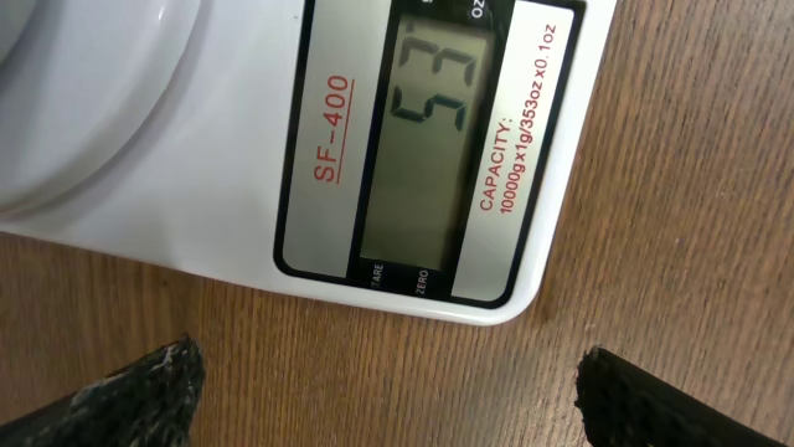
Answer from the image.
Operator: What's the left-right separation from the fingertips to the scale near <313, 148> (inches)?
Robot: Estimate: 0.7in left.
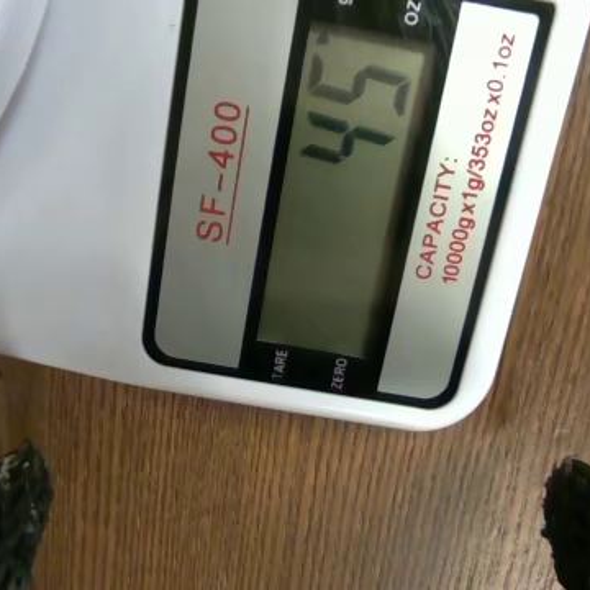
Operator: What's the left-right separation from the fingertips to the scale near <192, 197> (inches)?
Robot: Estimate: 0.7in left.
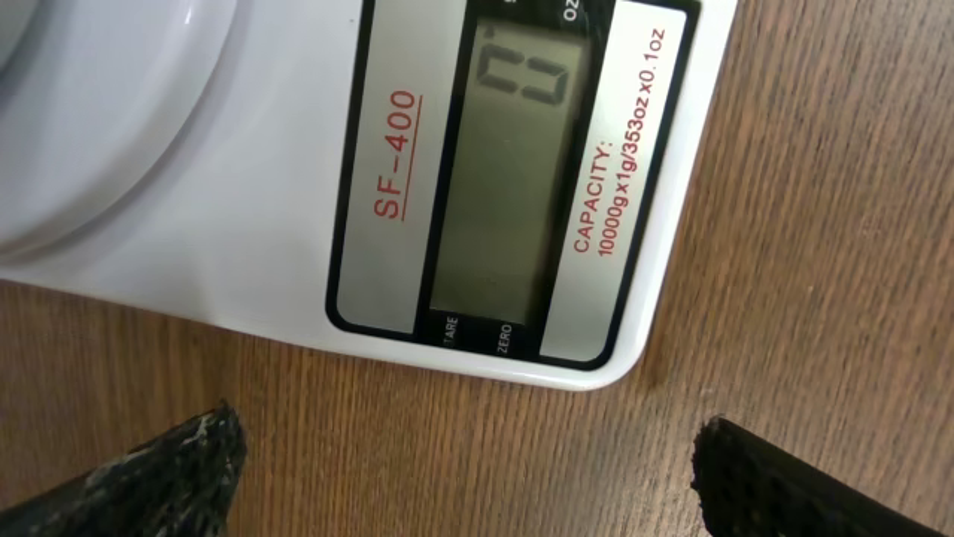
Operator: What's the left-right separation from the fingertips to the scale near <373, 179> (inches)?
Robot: Estimate: 0.7in left.
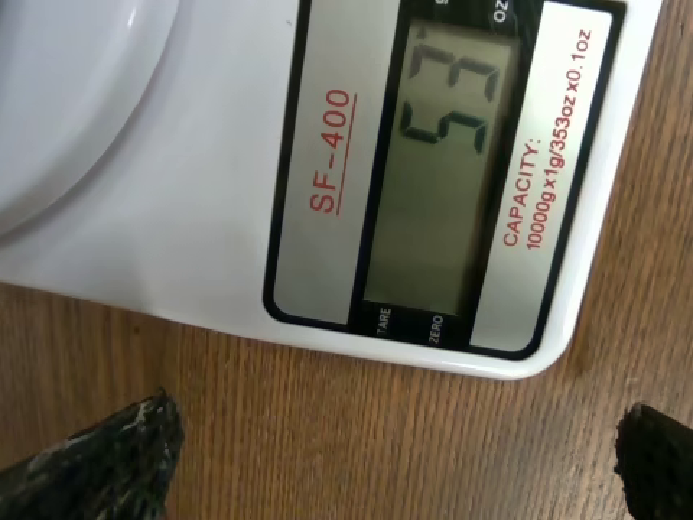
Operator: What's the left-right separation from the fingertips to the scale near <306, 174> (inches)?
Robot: Estimate: 0.7in left.
